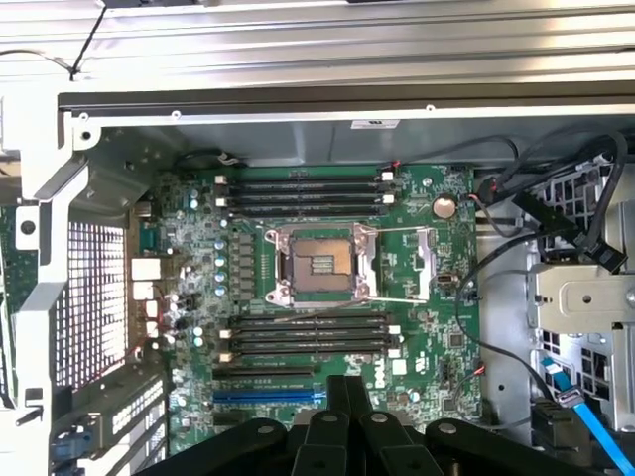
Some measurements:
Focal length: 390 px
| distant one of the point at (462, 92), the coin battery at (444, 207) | the coin battery at (444, 207) |
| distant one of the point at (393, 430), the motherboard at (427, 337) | the motherboard at (427, 337) |
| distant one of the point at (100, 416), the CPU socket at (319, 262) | the CPU socket at (319, 262) |
